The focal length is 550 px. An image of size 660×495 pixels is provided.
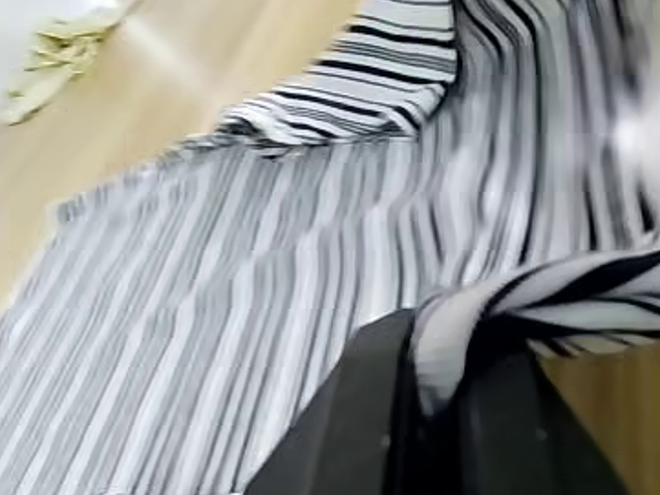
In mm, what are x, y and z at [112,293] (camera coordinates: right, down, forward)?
(-113, 25, 319)

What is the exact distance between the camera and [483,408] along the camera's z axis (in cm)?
6.4

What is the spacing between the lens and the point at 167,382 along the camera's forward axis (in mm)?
235

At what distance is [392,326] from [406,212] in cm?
10.2

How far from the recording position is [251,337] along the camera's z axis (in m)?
0.20

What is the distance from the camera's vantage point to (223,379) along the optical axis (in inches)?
8.17

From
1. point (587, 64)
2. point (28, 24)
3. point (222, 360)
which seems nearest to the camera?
point (587, 64)

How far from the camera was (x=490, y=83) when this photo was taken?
18.8cm

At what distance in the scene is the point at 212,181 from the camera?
313mm

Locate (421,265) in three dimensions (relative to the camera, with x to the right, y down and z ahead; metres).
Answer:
(0.026, 0.005, 0.158)

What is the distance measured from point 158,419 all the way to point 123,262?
132mm

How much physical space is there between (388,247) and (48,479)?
0.590ft

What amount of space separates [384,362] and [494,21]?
7.02 inches

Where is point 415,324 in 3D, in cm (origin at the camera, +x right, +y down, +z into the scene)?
(1.2, 1.1, 7.5)

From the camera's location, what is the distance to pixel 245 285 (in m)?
0.23

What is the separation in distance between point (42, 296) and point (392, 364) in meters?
0.36

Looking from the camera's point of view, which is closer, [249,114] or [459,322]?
[459,322]

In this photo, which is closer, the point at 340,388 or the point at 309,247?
the point at 340,388

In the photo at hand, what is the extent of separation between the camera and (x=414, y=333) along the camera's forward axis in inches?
2.92

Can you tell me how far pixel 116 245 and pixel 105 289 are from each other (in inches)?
1.36

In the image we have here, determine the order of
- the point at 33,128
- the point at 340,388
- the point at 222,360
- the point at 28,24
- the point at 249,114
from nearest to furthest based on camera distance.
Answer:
the point at 340,388 < the point at 222,360 < the point at 249,114 < the point at 33,128 < the point at 28,24

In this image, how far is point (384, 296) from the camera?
6.30 inches

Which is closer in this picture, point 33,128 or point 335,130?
point 335,130
